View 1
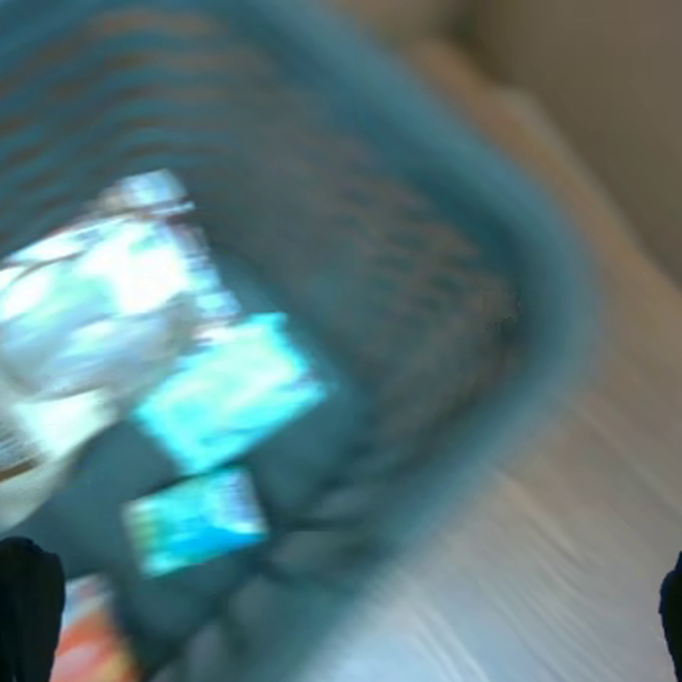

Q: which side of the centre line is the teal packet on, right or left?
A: left
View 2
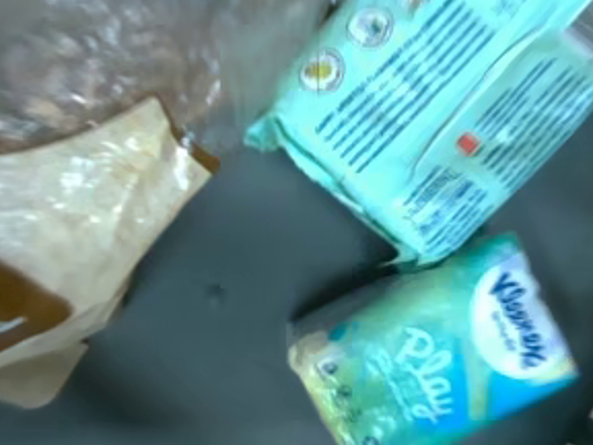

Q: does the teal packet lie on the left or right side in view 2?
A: right
